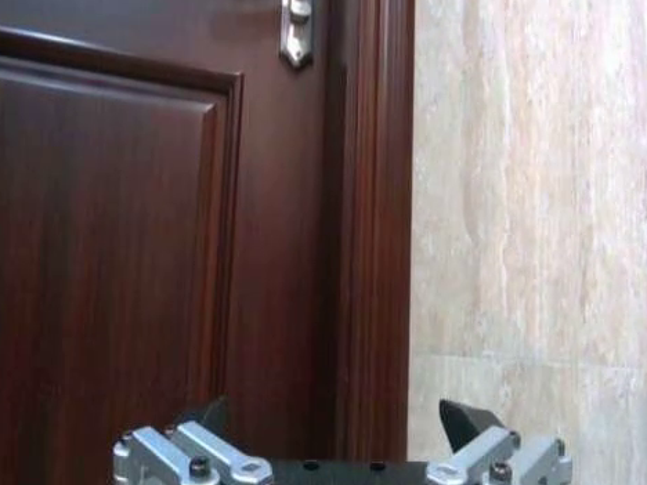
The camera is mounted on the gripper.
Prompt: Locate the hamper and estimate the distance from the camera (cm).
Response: I can't spot any hamper.

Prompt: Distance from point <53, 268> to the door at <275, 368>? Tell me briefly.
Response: Straight line: 27.7 cm.

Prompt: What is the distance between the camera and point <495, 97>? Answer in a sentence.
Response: It's about 57.3 cm away.

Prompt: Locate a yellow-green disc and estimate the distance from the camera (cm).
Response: The camera can't see the yellow-green disc from here.

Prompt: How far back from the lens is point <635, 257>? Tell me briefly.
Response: Roughly 59.5 cm.

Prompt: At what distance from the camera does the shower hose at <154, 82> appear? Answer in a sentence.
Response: I can't answer that: there isn't a shower hose in the photo.

